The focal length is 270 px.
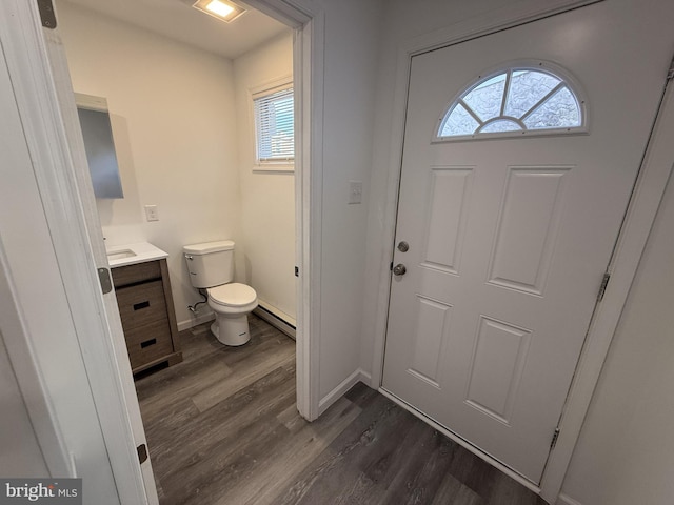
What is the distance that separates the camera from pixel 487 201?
1.21 metres

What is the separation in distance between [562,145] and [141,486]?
192 centimetres

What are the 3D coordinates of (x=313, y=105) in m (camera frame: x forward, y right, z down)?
(1.16, -0.10, -0.63)

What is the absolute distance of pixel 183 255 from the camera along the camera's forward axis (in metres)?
2.30

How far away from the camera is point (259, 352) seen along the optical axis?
2.17 meters

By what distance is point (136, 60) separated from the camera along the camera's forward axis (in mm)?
1841

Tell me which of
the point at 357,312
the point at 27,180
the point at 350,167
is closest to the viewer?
the point at 27,180

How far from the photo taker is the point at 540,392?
3.93 feet

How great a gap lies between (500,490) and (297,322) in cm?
124

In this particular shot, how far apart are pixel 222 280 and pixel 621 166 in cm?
250

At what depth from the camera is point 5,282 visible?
1.71ft

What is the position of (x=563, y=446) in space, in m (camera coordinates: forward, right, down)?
(1.15, 0.97, 0.83)

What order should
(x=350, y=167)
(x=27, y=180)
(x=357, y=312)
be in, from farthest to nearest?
(x=357, y=312)
(x=350, y=167)
(x=27, y=180)

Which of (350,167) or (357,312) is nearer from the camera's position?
(350,167)

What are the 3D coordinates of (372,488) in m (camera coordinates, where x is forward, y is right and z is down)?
(1.25, 0.16, 1.09)

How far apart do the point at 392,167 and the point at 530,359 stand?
1.12 meters

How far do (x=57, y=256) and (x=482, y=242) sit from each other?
147 cm

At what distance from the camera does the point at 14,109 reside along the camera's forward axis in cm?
54

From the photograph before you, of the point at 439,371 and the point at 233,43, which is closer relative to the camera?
the point at 439,371

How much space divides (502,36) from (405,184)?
685mm

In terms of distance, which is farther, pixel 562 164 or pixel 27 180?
pixel 562 164

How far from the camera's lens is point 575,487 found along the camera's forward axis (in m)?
1.16

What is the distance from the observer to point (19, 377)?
525 mm
